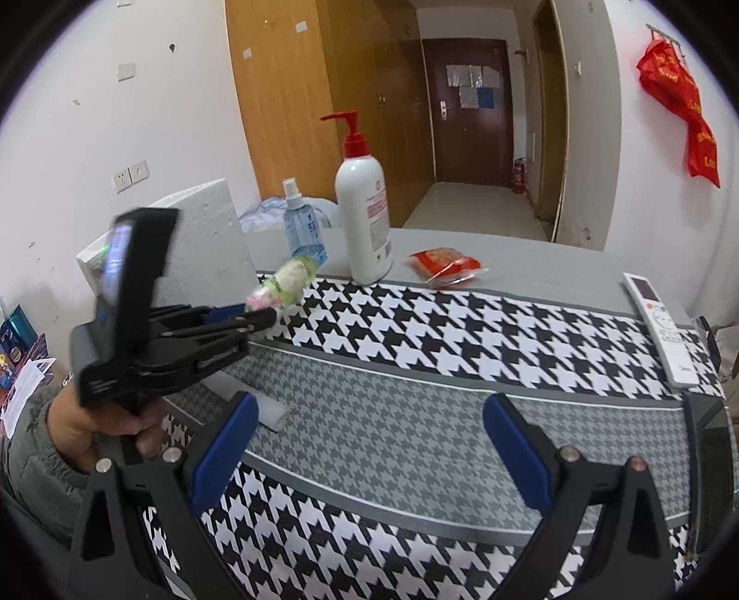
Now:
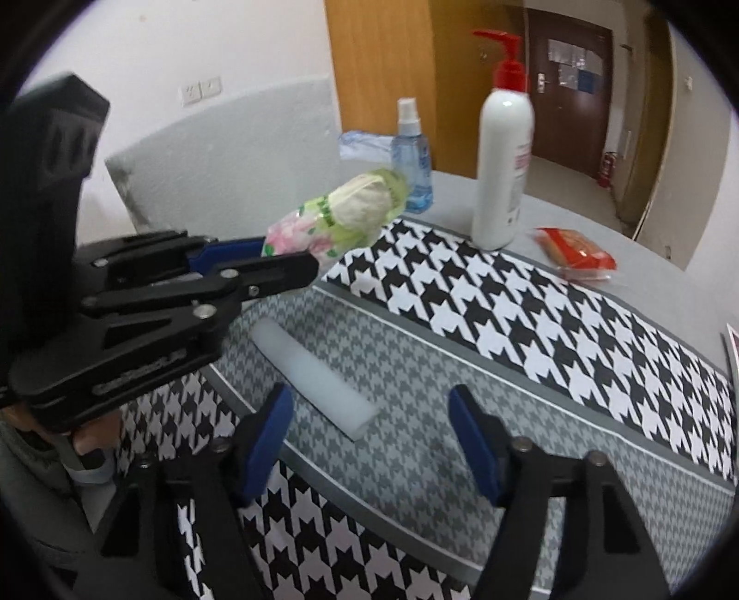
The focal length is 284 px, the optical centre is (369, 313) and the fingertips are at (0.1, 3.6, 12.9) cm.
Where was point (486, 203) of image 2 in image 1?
[353, 250]
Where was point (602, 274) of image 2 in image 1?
[467, 275]
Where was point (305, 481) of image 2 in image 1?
[249, 466]
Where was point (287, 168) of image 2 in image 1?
[205, 257]
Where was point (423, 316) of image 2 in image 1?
[317, 343]
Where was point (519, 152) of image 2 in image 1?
[370, 203]
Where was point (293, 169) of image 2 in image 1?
[209, 257]
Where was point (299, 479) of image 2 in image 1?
[245, 465]
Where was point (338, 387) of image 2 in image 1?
[263, 400]
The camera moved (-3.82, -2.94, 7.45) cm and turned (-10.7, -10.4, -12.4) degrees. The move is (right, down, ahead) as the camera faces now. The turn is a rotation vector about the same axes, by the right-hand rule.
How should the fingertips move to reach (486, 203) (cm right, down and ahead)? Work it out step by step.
Match in image 1: (353, 250)
Lens distortion: too large to triangulate
Depth ≈ 20.9 cm
Right of the camera ≈ 9.7 cm
Down from the camera ≈ -9.2 cm
Offset = (right, down, depth) − fingertips = (9.7, -9.2, 20.9) − (0.1, 3.6, 12.9) = (9.6, -12.8, 8.0) cm
Between the fingers? no
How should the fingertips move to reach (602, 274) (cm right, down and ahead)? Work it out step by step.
Match in image 1: (467, 275)
Lens distortion: too large to triangulate
Depth ≈ 18.9 cm
Right of the camera ≈ 21.1 cm
Down from the camera ≈ -3.6 cm
Offset = (right, down, depth) − fingertips = (21.1, -3.6, 18.9) − (0.1, 3.6, 12.9) = (21.0, -7.2, 6.0) cm
Between the fingers? no
